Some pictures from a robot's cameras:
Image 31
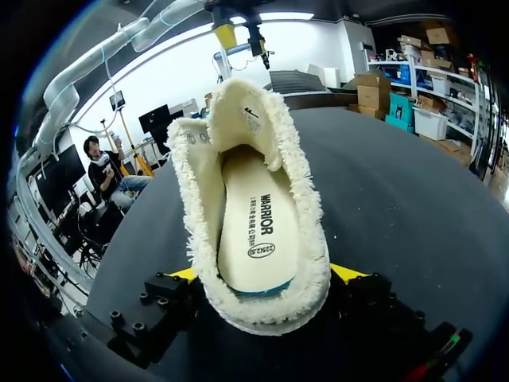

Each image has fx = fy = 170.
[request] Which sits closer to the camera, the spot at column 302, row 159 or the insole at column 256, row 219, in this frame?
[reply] Should be the spot at column 302, row 159.
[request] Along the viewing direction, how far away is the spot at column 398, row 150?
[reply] Somewhere near 22.7cm.
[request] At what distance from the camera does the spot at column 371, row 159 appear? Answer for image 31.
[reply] 21.4cm from the camera.
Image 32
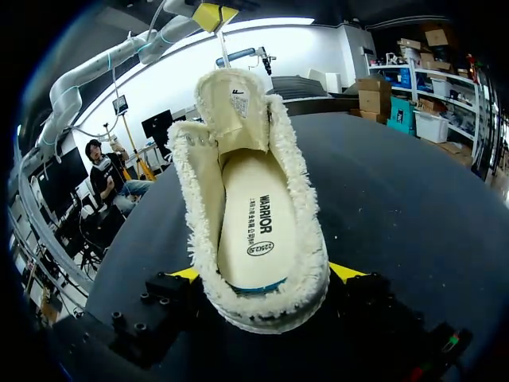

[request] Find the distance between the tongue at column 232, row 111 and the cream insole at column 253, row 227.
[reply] Roughly 10.2cm in a straight line.
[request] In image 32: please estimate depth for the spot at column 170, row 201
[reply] 22.9cm or so.
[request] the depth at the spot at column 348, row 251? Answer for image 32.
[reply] Estimated at 10.9cm.
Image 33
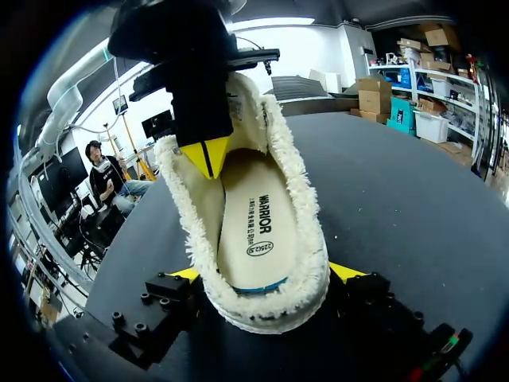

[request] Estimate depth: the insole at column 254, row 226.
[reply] Approximately 10.7cm.
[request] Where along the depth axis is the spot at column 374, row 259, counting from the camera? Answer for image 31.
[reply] It's 9.8cm away.
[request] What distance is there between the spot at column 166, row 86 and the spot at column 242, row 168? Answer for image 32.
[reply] Roughly 343.5cm in a straight line.
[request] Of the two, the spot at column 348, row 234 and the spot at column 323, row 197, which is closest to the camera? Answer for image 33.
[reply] The spot at column 348, row 234 is in front.
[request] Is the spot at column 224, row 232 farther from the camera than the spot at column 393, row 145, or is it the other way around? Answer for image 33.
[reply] Farther: the spot at column 393, row 145
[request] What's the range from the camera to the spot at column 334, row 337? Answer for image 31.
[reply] That's 6.5cm.
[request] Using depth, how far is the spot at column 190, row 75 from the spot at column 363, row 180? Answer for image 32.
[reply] Around 334.1cm.
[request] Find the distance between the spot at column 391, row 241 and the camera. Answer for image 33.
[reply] 10.4cm from the camera.
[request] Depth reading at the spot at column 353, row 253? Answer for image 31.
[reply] Around 10.7cm.
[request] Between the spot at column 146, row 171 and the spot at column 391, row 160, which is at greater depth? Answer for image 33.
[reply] The spot at column 146, row 171 sits farther back.
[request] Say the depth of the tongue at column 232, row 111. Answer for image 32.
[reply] It's roughly 13.1cm from the lens.
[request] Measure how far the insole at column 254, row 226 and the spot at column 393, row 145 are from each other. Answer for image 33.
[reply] I get 34.9cm.
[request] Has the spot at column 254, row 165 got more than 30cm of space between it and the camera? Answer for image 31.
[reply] no
